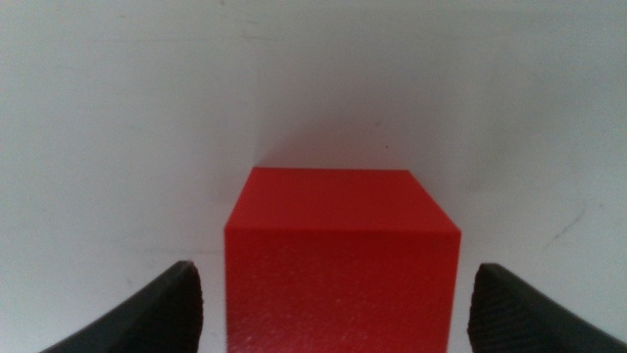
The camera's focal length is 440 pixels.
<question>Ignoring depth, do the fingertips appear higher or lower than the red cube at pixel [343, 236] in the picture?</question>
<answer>The fingertips are lower in the picture.</answer>
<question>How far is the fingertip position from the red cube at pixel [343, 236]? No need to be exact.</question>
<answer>The fingertips are 0.04 m from the red cube at pixel [343, 236].</answer>
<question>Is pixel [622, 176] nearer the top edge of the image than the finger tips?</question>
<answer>Yes.</answer>
